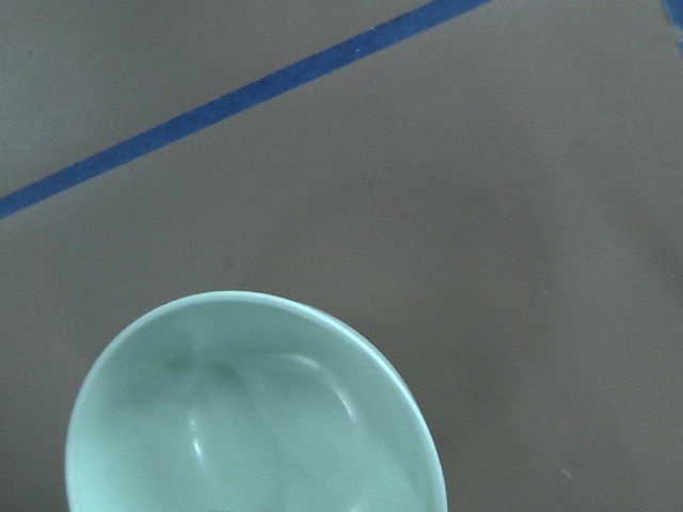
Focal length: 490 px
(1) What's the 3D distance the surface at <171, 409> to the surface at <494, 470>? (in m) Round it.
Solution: ~0.13m
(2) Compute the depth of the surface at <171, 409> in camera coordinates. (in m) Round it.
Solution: ~0.20m
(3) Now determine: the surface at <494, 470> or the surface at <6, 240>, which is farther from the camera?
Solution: the surface at <6, 240>
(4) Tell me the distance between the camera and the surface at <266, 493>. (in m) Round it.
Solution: ~0.21m
